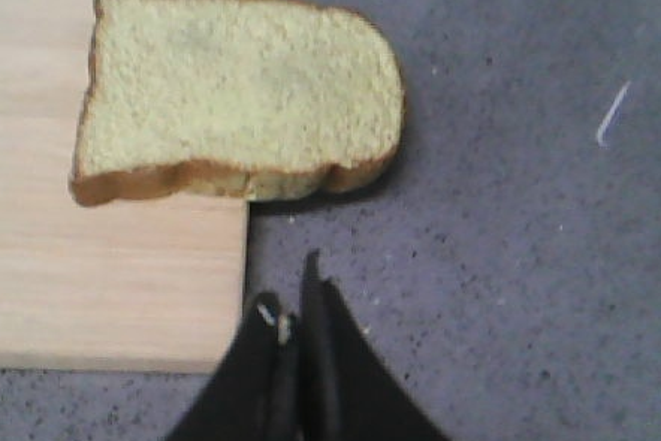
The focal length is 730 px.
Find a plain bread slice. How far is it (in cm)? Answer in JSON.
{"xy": [234, 99], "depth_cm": 31.9}
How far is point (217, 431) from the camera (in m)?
0.075
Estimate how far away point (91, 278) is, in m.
0.279
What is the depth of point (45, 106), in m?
0.331
